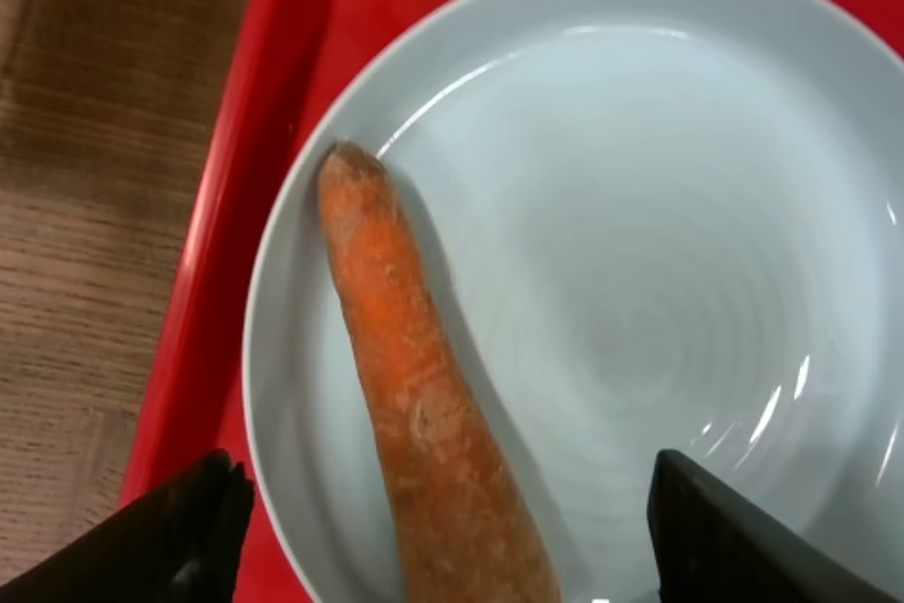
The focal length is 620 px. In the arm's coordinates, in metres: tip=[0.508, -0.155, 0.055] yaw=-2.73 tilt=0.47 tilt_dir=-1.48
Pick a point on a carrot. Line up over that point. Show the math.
Carrot: at (471, 549)
Going straight down, the gripper lands at: (416, 419)
Offset right in the picture ≈ 0.012 m
Offset up in the picture ≈ -0.026 m
Picture right, in the arm's axes = (cos(yaw), sin(yaw)) = (cos(-2.73), sin(-2.73)) = (-0.916, -0.400)
Picture up, in the arm's axes = (-sin(yaw), cos(yaw)) = (0.400, -0.916)
Move = offset right × picture right + offset up × picture up = 0.012 × (-0.916, -0.400) + (-0.026) × (0.400, -0.916) = (-0.021, 0.019) m
Goal = tip + move = (0.508, -0.155) + (-0.021, 0.019) = (0.487, -0.136) m
Distance to move = √((-0.021)² + 0.019²) = 0.028 m
Lined up before the move (within 0.02 m)? 0.028 ≥ 0.02, so no
